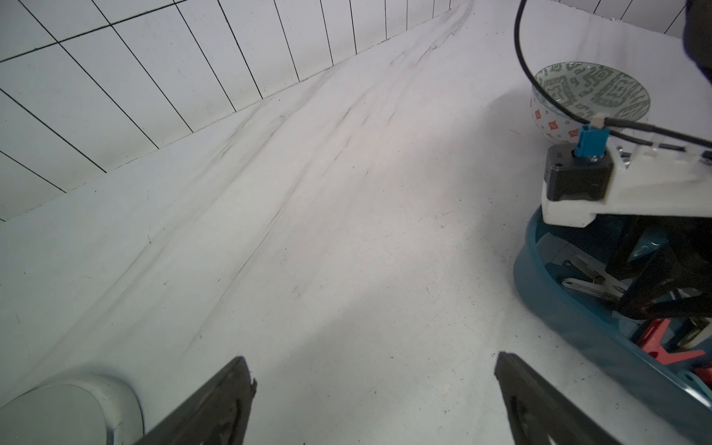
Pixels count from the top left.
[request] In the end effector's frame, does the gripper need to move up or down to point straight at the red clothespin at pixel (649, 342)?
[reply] Move down.
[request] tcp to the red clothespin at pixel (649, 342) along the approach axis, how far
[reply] About 0.07 m along the axis.
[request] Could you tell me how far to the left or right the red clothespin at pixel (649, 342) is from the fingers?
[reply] Just about 0.21 m to the right.
